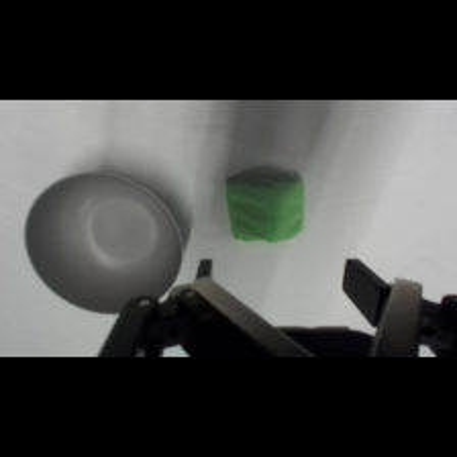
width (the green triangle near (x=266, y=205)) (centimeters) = 9.8
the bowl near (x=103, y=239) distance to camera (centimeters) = 34.4
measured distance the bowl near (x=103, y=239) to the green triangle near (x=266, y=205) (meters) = 0.229
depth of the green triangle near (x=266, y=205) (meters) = 0.295
